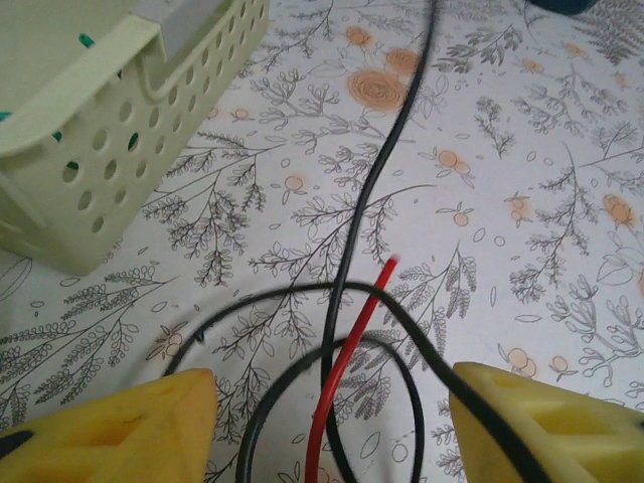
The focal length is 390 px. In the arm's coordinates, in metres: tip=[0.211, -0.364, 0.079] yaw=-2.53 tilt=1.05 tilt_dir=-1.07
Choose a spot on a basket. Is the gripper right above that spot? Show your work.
Basket: pixel (106, 113)
Going straight down, the gripper lands at: (302, 425)
Error right in the picture ≈ -0.072 m
Error up in the picture ≈ 0.079 m
Picture right, in the arm's axes = (cos(yaw), sin(yaw)) = (cos(-2.53), sin(-2.53)) = (-0.819, -0.574)
Picture up, in the arm's axes = (-sin(yaw), cos(yaw)) = (0.574, -0.819)
Move = error right * picture right + error up * picture up = -0.072 * (-0.819, -0.574) + 0.079 * (0.574, -0.819) = (0.104, -0.023) m
Target = tip + move = (0.211, -0.364) + (0.104, -0.023) = (0.315, -0.387) m
Length of the move = sqrt(0.104^2 + (-0.023)^2) = 0.107 m
Lined up (within 0.02 m)? 0.107 >= 0.02, so no
